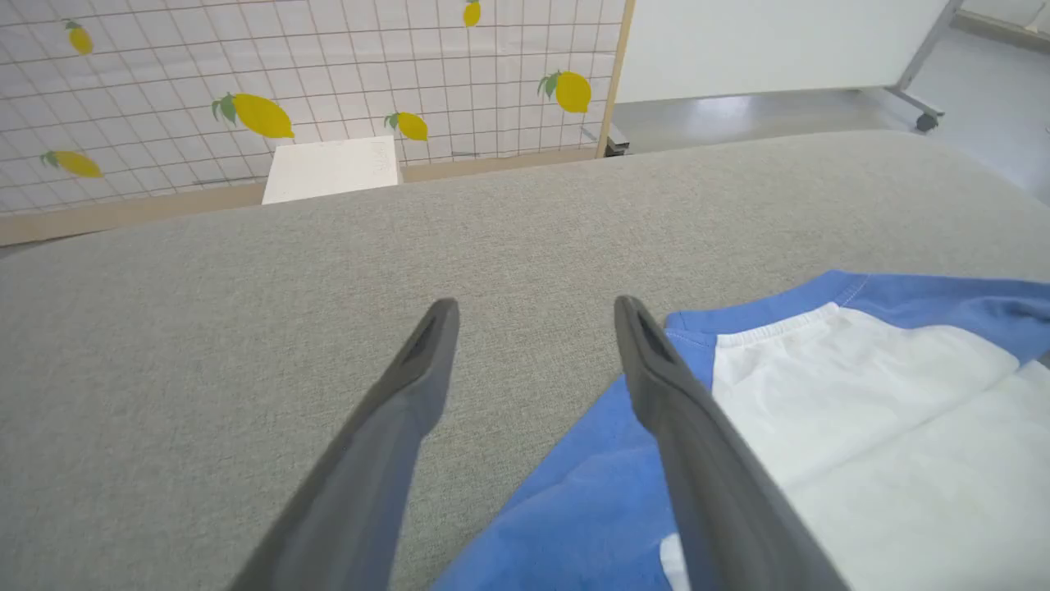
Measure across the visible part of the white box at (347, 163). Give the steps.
Real span ≈ 22.4 cm
Edges: (268, 175), (396, 157)
Span in pixels = √((396 − 268)² + (175 − 157)²) = 129 px
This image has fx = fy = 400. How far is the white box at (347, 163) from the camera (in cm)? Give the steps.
Distance from the camera = focal length × real span / span in pixels = 400 × 22.4 / 129 = 69.5 cm
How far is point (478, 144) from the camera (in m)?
0.853
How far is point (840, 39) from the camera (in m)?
1.108
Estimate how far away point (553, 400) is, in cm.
21.6
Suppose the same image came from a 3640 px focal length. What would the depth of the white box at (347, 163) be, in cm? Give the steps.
Distance from the camera = focal length × real span / span in pixels = 3640 × 22.4 / 129 = 632.1 cm
